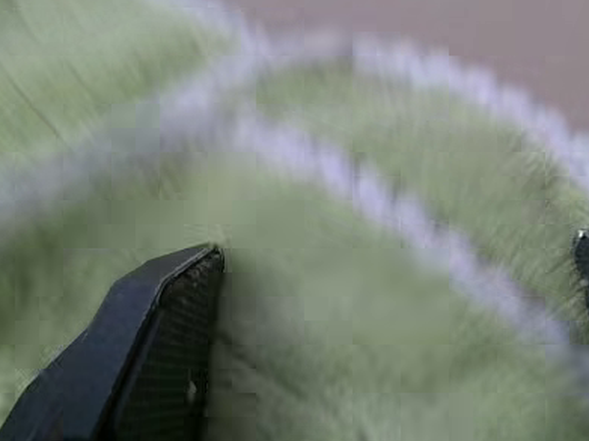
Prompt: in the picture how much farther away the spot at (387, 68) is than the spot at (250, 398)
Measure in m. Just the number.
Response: 0.031

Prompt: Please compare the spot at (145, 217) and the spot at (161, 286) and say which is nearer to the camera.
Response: spot at (161, 286)

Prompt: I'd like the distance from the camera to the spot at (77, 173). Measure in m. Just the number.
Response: 0.109

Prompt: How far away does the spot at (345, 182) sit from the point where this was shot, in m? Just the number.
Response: 0.104

